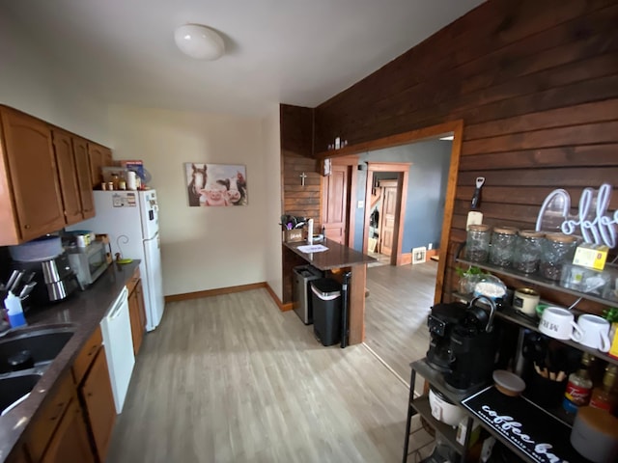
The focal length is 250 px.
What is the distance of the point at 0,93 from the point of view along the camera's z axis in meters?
1.31

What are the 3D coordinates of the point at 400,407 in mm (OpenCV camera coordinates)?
(719, 1389, 1971)

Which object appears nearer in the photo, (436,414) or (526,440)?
(526,440)

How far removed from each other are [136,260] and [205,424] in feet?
5.65

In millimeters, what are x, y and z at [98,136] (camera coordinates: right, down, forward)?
(-2298, -1041, 2734)

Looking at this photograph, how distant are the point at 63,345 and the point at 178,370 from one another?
1.15 metres

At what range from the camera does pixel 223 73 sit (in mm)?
2152

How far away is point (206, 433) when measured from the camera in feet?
5.79

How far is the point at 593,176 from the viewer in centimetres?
100

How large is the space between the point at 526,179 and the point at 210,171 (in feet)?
11.2

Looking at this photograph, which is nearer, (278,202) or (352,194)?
(278,202)

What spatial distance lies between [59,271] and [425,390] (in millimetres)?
2626

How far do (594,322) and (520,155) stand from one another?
0.77m

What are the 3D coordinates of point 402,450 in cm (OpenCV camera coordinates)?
(61, 145, 165)

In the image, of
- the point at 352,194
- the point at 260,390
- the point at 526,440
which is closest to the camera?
the point at 526,440

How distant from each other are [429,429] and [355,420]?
20.3 inches

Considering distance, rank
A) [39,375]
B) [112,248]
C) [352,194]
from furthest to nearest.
[352,194], [112,248], [39,375]

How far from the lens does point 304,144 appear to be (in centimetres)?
319

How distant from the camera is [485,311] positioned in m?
1.20

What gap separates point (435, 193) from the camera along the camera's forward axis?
5.49 m

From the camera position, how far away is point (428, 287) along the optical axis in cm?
425

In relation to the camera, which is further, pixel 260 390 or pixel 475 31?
pixel 260 390

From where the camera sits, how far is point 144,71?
213 cm
